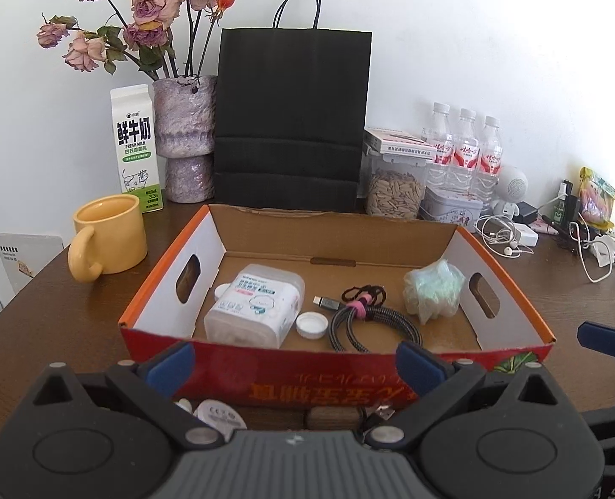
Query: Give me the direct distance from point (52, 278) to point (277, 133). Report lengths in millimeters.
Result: 418 mm
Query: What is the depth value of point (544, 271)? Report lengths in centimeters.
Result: 44.3 cm
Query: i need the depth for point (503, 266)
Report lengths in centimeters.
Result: 44.5 cm
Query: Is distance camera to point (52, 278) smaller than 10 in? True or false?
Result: False
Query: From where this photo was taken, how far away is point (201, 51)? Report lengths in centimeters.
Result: 51.1 cm
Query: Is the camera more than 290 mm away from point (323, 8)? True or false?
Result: True
